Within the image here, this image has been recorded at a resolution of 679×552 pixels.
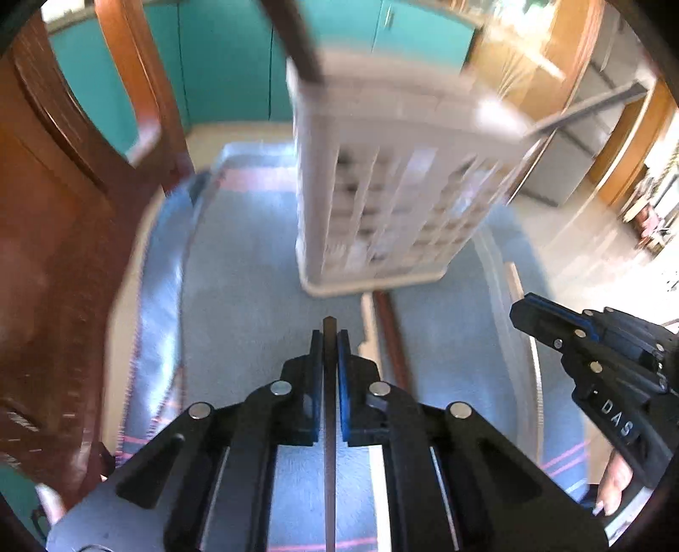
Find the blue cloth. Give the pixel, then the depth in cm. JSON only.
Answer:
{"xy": [254, 276], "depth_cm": 20.4}

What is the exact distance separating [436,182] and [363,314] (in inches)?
4.76

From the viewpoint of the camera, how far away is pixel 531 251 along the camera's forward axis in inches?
9.61

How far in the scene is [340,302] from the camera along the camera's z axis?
0.202 metres

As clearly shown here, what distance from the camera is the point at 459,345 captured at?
19.0 centimetres

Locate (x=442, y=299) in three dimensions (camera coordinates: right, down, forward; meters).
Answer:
(0.099, 0.023, 0.211)

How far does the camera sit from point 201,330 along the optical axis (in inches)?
6.83

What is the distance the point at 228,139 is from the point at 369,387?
1.260 metres

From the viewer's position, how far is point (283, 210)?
24.0cm

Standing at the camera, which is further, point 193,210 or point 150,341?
point 193,210

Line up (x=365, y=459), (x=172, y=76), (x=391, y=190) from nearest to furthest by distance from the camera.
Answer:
(x=391, y=190) → (x=365, y=459) → (x=172, y=76)

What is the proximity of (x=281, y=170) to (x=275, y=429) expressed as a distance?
0.249 metres

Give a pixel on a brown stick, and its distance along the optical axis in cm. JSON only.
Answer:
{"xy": [392, 336], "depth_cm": 18.9}

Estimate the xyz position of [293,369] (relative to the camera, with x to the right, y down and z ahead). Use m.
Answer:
(-0.014, 0.037, 0.095)

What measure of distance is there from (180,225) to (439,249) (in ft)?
0.721

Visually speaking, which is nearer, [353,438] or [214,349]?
[353,438]

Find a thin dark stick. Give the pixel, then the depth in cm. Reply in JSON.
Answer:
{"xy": [329, 424], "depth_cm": 11.0}

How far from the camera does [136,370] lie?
14.9 cm

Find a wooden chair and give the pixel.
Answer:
[64,212]

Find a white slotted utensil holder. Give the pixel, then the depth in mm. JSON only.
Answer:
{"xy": [382, 186], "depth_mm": 103}

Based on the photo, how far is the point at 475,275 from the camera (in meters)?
0.224

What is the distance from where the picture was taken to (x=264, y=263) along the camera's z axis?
21.2 centimetres
